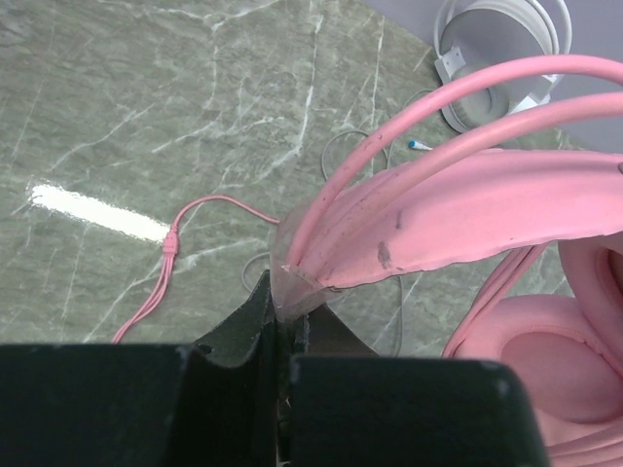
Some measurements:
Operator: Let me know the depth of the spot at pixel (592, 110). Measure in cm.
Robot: around 8.7 cm
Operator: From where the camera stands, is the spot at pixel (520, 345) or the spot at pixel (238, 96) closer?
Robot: the spot at pixel (520, 345)
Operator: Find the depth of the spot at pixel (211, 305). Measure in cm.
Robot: around 43.8 cm
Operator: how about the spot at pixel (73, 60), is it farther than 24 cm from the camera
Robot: yes
